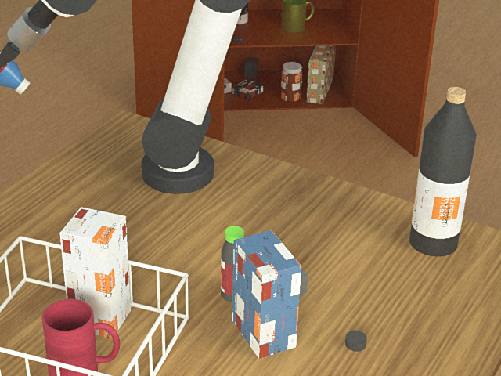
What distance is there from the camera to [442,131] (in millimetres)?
1657

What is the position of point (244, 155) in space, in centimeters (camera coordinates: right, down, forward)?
(-1.2, -6.7, 205.7)

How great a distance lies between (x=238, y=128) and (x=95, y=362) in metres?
1.984

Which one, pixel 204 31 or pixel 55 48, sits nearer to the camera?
pixel 204 31

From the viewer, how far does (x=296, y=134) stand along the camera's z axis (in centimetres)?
338.1

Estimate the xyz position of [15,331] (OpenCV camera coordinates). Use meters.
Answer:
(-0.377, 0.230, 1.585)

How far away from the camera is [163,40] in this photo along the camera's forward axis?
3.223 meters

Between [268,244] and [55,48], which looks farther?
[55,48]

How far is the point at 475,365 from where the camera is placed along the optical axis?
5.071ft

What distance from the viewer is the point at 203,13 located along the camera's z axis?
1.746 metres

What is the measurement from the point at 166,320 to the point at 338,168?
1668 mm

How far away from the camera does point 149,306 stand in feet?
5.360

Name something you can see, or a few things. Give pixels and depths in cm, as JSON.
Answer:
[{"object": "bottle", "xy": [443, 178], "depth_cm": 169.0}, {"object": "cap", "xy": [355, 341], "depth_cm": 156.4}]

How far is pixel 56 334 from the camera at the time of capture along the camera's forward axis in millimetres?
1423

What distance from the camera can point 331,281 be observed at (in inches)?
67.43

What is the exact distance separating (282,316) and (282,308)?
1.5 cm

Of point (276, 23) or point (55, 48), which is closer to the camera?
point (276, 23)

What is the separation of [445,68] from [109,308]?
2.575 metres
